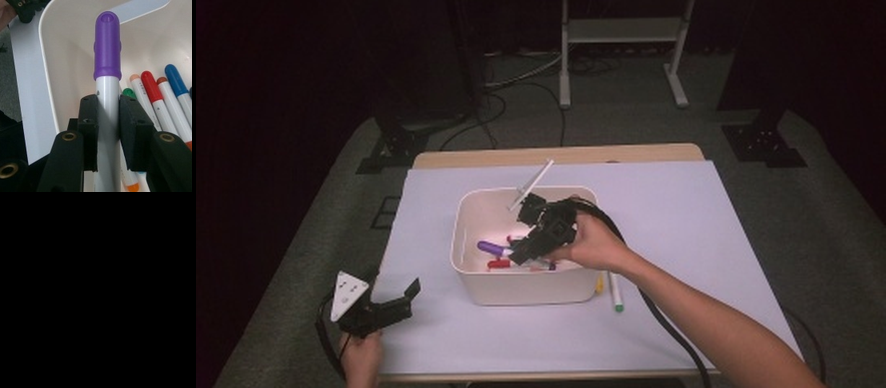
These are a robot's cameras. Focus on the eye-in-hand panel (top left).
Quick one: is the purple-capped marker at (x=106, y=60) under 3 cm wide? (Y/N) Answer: Y
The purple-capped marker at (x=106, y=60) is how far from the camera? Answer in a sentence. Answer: It's roughly 10.7 cm from the lens.
